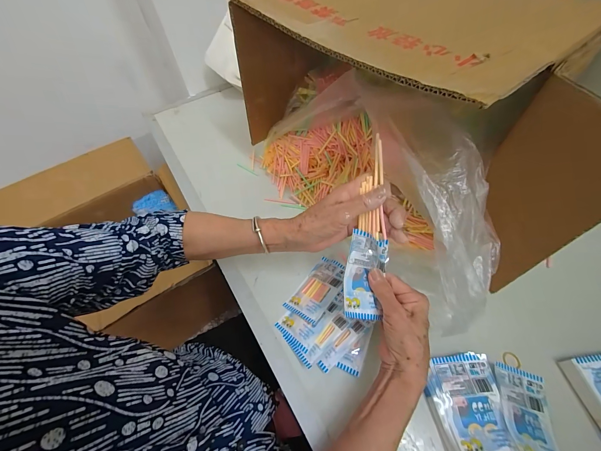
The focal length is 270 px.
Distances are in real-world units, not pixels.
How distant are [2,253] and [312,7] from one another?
16.38 inches

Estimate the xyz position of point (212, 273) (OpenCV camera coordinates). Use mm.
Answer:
(-245, 134, 747)

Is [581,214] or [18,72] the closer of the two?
[581,214]

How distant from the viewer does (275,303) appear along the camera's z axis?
1.365ft

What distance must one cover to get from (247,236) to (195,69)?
2.428 feet

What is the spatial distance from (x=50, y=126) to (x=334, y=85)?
0.932 m

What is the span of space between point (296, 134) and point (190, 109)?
0.343 m

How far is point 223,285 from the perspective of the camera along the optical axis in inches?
29.55

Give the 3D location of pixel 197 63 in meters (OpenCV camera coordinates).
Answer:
(-0.314, -0.493, 0.816)

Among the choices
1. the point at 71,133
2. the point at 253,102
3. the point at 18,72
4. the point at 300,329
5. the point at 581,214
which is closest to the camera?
the point at 581,214

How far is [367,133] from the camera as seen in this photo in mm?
508

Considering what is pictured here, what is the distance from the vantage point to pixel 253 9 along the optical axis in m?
0.346

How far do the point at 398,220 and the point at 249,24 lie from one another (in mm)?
371

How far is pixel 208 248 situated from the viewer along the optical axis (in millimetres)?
352

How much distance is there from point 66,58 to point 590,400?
4.224 feet

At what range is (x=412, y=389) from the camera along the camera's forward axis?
27.4 centimetres

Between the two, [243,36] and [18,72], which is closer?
[243,36]

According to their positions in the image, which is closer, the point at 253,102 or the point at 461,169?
the point at 461,169

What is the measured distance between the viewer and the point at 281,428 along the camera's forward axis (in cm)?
48.5

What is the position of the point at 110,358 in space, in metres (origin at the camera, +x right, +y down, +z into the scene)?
(-0.176, 0.123, 0.249)

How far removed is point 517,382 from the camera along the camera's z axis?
33.6cm

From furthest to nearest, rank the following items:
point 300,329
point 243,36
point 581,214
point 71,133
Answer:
point 71,133
point 243,36
point 300,329
point 581,214

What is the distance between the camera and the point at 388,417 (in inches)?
10.53
